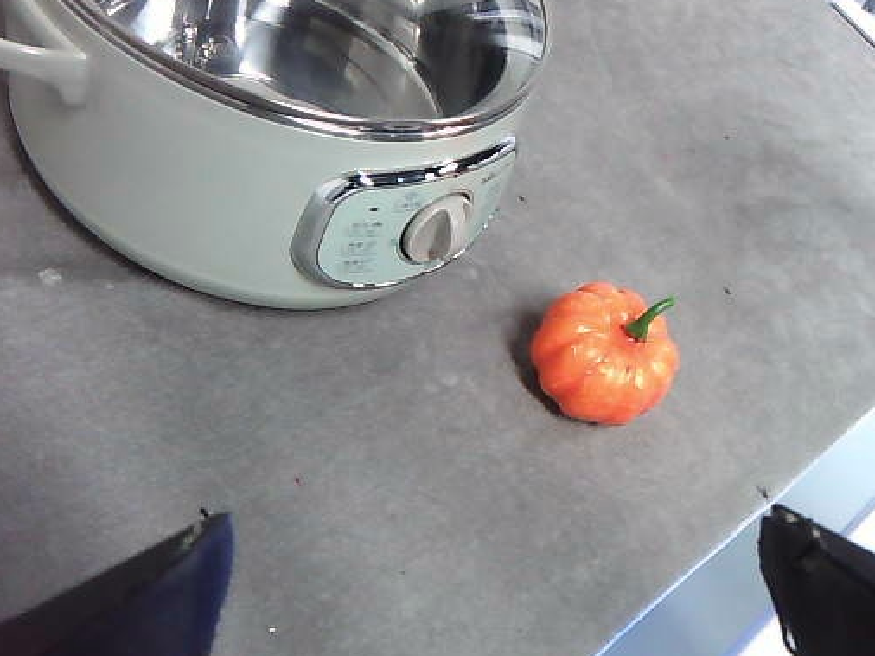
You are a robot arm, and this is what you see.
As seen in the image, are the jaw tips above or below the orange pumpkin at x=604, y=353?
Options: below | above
below
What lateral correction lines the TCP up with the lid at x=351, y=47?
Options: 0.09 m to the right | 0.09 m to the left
0.09 m to the left
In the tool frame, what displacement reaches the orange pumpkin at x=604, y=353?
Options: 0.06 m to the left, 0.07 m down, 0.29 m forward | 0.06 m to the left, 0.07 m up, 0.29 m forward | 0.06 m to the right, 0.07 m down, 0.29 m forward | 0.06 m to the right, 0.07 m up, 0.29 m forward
0.06 m to the right, 0.07 m down, 0.29 m forward
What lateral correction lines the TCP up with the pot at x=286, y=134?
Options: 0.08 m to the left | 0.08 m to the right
0.08 m to the left
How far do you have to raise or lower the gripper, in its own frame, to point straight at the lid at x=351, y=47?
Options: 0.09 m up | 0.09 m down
0.09 m up
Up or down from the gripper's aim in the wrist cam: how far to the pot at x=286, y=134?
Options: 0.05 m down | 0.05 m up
0.05 m up
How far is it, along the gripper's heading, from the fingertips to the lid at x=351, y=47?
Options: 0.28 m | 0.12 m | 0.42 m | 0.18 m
0.42 m
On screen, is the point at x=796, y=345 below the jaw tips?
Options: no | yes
no
